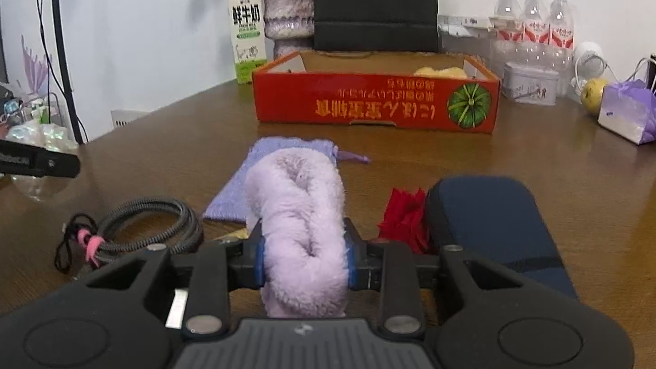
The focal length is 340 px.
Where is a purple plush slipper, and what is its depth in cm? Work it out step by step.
Position in the image: (295, 190)
Endpoints: (262, 235), (343, 231)
Apparent span = sqrt((343 - 262)^2 + (235 - 231)^2) = 81 px
Actual span ≈ 2.8 cm
Distance from the camera = focal length * actual span / apparent span = 340 * 2.8 / 81 = 11.8 cm
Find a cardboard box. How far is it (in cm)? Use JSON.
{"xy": [305, 87], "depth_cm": 43.0}
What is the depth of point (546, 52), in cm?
53.7
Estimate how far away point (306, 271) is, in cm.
9.9
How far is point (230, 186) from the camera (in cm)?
29.4
